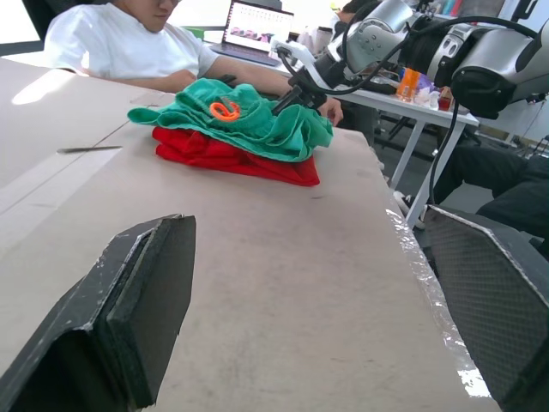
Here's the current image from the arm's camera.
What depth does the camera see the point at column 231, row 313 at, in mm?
I'd estimate 240 millimeters.
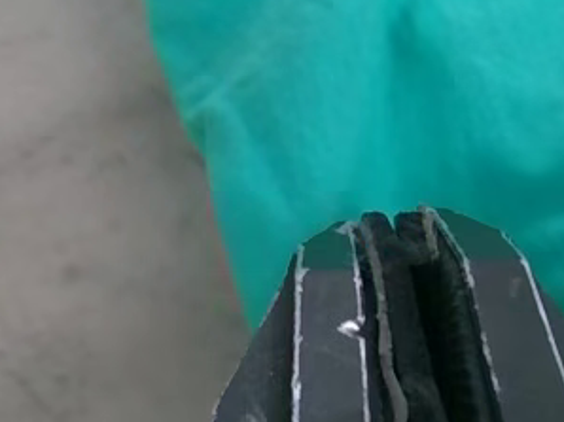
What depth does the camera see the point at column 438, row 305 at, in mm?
I'd estimate 73 millimeters.
